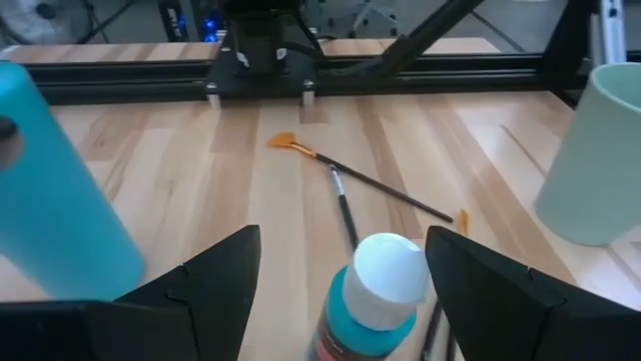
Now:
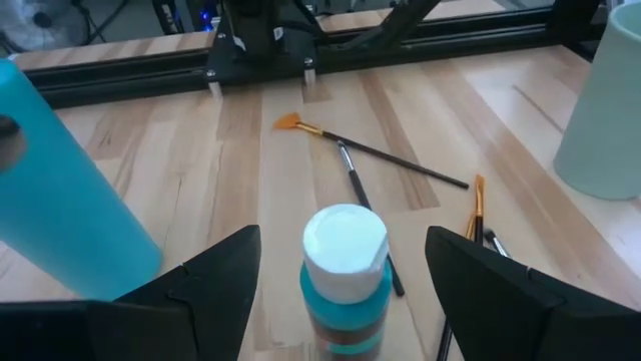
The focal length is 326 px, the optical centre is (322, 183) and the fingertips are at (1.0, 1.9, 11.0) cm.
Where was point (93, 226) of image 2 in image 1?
[83, 230]
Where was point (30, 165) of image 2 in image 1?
[29, 167]
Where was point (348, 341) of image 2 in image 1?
out of view
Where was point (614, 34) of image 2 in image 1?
[595, 93]
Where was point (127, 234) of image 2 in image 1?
[114, 240]
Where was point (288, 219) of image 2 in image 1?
[276, 236]
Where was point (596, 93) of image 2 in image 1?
[577, 142]
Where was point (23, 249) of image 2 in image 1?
[11, 250]
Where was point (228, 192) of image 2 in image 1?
[218, 204]
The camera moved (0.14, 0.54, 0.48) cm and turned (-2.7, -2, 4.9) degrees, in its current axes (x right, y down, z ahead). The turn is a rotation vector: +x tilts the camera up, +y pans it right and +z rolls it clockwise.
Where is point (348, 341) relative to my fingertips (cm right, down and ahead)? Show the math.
Same point in image 1: out of view, so can't triangulate
Depth ≈ 12.0 cm
Right of the camera = (x − centre x) × depth / focal length = (348 − 322) × 12.0 / 326 = 1.0 cm
Down from the camera = (y − centre y) × depth / focal length = (341 − 183) × 12.0 / 326 = 5.8 cm
Offset = (right, down, depth) − fingertips = (1.0, 5.8, 12.0) − (1.0, 1.9, 11.0) = (0.0, 3.9, 1.0) cm
Would closing now pinch that exact spot? no
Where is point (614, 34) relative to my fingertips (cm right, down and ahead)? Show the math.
Same point in image 1: (595, 93)
Lens distortion: small
With the camera's turn undone = (595, 93) rotated by (2.7, 2, -4.9) degrees = (610, 48)
Shift in y = 48 − 34 = 14 px
Pixels from centre = 48 − 183 = -135 px
Depth = (focal length × move down − pixels from centre × move ahead) / shift = (326 × 0.54 − (-135) × 0.48) / 14 = (176.04 − (-64.8)) / 14 = 240.84 / 14 = 17.2 cm
Right of the camera ≈ 15.6 cm
Down from the camera ≈ -8.0 cm
Offset = (right, down, depth) − fingertips = (15.6, -8.0, 17.2) − (1.0, 1.9, 11.0) = (14.6, -9.9, 6.2) cm
Would closing now pinch that exact spot? no
